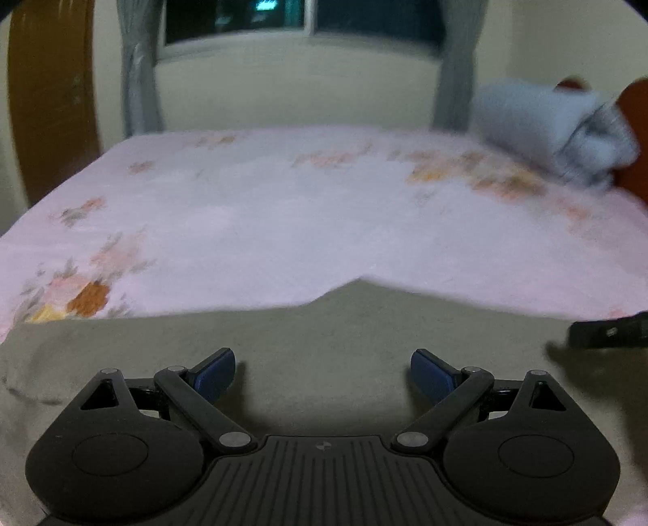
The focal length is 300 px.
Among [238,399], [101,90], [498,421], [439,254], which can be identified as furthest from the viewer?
[101,90]

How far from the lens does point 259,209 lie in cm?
41.9

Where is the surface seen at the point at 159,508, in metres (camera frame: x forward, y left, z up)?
(0.037, 0.030, -0.040)

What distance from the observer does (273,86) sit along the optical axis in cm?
136.5

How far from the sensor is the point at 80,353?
0.171 metres

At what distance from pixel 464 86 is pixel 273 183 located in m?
1.515

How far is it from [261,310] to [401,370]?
114 mm

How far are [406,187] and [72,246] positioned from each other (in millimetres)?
569

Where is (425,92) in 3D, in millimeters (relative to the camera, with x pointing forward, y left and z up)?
(1445, -574, 1105)

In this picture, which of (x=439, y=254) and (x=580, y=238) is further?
(x=580, y=238)

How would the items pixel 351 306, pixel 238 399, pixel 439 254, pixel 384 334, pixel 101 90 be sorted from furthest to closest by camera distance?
1. pixel 101 90
2. pixel 439 254
3. pixel 351 306
4. pixel 384 334
5. pixel 238 399

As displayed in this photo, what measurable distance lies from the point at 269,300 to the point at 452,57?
1.766m

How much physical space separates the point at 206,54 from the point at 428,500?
6.074ft

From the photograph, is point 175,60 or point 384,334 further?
point 175,60

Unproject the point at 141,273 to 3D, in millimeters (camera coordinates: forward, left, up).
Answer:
(302, 211, 11)

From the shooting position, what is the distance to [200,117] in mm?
1392

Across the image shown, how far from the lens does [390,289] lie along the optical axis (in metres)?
0.254

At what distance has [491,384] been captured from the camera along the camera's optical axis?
8.7 cm

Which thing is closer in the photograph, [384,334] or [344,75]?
[384,334]

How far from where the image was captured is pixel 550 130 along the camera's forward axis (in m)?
0.632

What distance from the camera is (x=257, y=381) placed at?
17.2cm

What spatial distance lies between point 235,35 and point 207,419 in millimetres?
1817

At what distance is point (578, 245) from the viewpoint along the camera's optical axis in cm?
39.0
